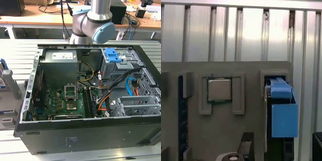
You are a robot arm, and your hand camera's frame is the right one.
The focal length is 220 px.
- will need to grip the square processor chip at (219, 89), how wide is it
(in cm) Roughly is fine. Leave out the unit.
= 3
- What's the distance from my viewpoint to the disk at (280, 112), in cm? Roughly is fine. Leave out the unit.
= 17
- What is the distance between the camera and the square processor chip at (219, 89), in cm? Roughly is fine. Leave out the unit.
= 31
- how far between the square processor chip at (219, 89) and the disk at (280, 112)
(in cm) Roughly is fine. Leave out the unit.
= 16
